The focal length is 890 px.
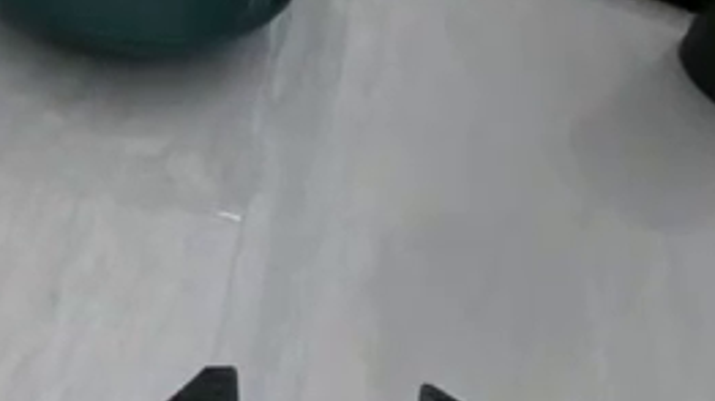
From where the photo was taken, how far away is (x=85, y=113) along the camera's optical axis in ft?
1.318

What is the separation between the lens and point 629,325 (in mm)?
452

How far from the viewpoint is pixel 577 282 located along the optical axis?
457mm

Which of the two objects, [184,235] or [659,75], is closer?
[184,235]

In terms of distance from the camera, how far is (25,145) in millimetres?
378

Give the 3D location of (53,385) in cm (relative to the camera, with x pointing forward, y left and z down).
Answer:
(31.7, 11.5, 7.0)

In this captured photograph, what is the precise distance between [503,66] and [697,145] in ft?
0.420

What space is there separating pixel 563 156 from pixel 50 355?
1.014 feet

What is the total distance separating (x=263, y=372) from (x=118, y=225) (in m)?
0.089

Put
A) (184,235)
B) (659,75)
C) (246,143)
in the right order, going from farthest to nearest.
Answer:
(659,75) → (246,143) → (184,235)

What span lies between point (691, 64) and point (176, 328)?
0.406m

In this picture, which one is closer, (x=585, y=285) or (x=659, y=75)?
(x=585, y=285)

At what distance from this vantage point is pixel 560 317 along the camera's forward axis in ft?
1.434

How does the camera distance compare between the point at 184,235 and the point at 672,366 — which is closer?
the point at 184,235

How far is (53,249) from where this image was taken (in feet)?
1.153

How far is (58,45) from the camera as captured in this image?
422 mm

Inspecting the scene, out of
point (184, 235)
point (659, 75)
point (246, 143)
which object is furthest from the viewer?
point (659, 75)

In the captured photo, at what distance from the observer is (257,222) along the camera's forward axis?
0.402 metres

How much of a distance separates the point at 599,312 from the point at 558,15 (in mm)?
231

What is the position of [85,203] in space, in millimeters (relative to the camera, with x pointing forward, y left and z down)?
(372, 118, 1)

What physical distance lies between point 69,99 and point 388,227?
0.536 ft

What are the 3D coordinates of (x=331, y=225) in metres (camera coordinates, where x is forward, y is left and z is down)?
(0.418, 0.014, 0.012)

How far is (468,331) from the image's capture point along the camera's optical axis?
41.1 cm
